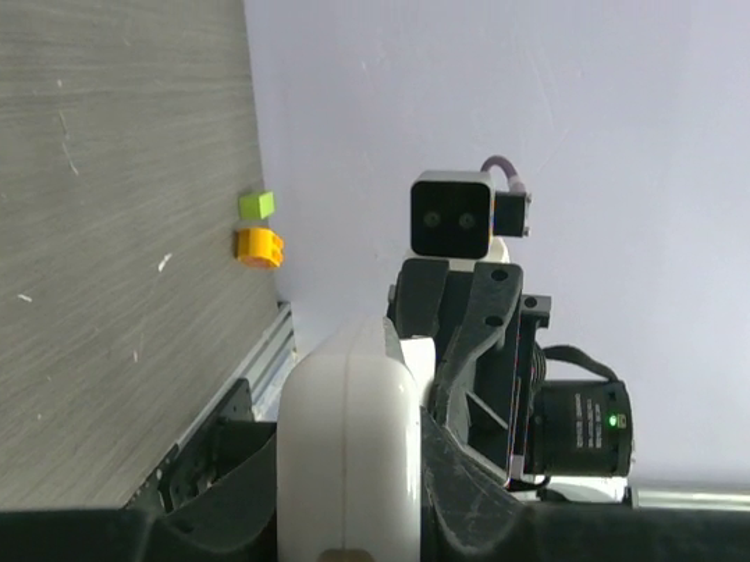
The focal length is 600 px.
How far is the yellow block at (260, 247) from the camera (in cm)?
66.5
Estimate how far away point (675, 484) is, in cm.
89.2
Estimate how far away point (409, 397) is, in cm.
6.9
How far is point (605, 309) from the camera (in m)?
0.798
